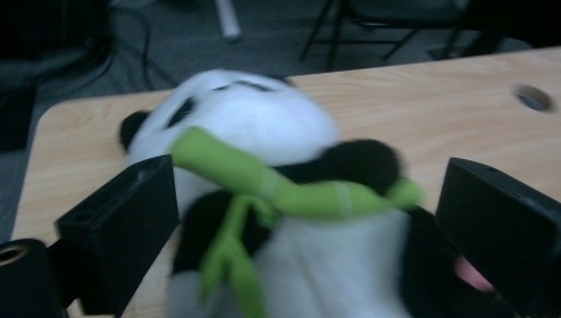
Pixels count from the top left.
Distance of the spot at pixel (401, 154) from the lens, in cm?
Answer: 28.7 cm.
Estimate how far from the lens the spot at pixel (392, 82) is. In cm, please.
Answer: 34.9 cm.
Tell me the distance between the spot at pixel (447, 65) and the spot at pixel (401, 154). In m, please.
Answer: 0.182 m.
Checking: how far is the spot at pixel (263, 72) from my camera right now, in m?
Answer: 1.283 m.
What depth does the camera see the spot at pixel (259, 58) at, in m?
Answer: 1.331 m.
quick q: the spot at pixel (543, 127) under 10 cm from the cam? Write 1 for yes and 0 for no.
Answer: 0
